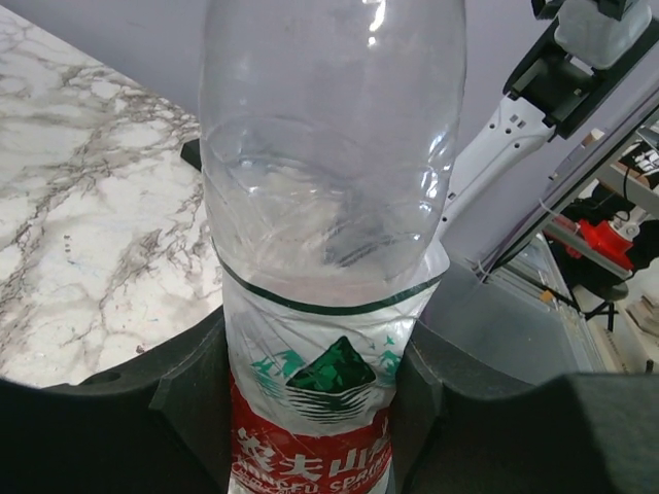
Query: How far left/right must the TCP travel to sit in line with the red label?
Result: 0.3 inches left.
